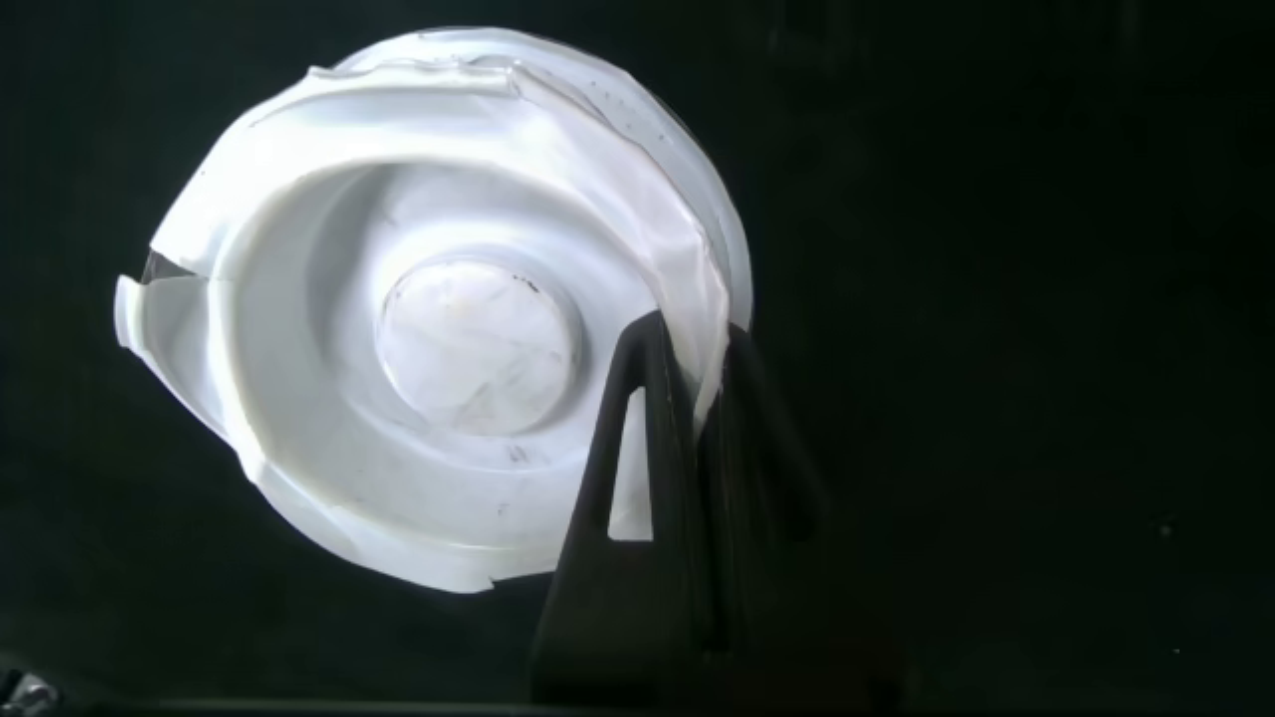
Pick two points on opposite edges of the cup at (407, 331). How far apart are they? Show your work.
Physical span ≈ 10.5 cm
Opposite edges: (254, 483), (651, 92)
Span in the image = √((651 - 254)² + (483 - 92)²) = 557 px
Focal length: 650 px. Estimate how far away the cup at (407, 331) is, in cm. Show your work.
Depth = focal length × physical span / span in the image = 650 × 10.5 / 557 = 12.3 cm
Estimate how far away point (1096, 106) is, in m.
0.133
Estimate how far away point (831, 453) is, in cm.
17.3
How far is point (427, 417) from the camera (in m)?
0.135
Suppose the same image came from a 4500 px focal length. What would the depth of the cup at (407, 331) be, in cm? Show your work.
Depth = focal length × physical span / span in the image = 4500 × 10.5 / 557 = 84.8 cm
